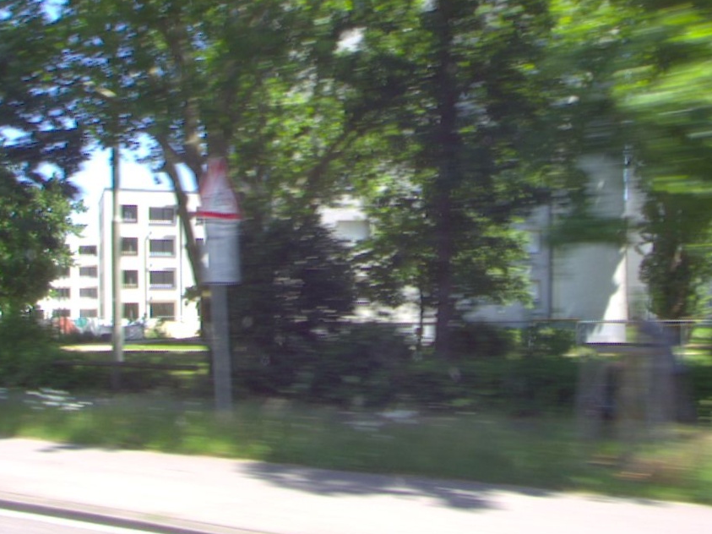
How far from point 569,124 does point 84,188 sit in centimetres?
811

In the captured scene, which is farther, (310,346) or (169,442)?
(310,346)

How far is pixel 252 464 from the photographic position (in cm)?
854

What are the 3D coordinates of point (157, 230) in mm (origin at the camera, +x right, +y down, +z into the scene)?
(-18438, -3275, 76764)

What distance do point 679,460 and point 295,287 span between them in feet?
24.6

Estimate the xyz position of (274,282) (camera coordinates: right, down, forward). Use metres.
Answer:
(-1.42, 0.27, 14.36)

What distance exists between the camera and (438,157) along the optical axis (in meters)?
13.1

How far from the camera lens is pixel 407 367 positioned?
1321cm

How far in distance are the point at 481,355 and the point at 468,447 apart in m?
6.36

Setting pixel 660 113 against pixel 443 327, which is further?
pixel 443 327

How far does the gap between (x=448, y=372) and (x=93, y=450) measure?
551 centimetres

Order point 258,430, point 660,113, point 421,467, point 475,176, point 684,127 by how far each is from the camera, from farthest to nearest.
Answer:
1. point 475,176
2. point 258,430
3. point 421,467
4. point 684,127
5. point 660,113

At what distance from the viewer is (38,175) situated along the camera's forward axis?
42.2 feet

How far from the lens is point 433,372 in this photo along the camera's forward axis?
12.7 meters

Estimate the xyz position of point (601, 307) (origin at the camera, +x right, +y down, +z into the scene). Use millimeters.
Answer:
(13874, 2269, 47196)

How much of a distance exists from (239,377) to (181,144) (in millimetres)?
4855

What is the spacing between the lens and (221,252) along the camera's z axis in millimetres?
10211

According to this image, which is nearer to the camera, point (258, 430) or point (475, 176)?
point (258, 430)

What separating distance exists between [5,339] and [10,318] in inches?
19.5

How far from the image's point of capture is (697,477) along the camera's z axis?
689 centimetres

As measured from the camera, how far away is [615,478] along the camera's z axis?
7.04m

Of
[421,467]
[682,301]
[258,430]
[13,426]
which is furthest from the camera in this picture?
[682,301]

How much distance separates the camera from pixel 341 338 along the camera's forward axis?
14402 mm
